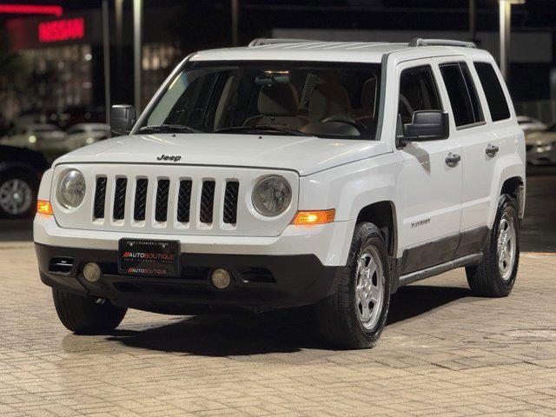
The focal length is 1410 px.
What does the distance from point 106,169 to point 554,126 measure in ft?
101

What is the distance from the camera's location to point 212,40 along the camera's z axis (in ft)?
246

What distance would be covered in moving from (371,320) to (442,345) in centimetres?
48

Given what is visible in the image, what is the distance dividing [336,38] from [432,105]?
210 feet

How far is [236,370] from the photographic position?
806 cm

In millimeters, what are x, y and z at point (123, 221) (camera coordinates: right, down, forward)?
(-924, 81, 8461)

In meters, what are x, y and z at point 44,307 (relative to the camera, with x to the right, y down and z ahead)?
(-1.78, 0.75, 10.80)

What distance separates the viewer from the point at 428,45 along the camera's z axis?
10.6 meters

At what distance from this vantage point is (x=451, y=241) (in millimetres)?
10031

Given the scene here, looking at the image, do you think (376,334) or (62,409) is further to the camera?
(376,334)

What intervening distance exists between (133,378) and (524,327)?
3.07 meters

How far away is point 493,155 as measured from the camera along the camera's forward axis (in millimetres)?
10789

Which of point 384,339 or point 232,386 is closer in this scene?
point 232,386

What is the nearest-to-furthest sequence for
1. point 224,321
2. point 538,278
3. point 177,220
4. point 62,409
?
point 62,409 < point 177,220 < point 224,321 < point 538,278

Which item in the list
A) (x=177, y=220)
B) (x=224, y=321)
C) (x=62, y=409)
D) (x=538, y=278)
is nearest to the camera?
(x=62, y=409)

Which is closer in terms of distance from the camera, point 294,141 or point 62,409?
point 62,409

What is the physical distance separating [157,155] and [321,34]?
66637 millimetres

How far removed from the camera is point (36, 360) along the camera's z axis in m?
8.44

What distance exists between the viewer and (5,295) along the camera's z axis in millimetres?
11500

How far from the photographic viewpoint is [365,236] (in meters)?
8.61

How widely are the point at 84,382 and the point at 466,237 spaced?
3624 millimetres

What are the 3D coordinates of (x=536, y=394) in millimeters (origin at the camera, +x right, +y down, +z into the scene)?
(1336, 963, 7297)

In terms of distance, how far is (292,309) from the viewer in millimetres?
10508
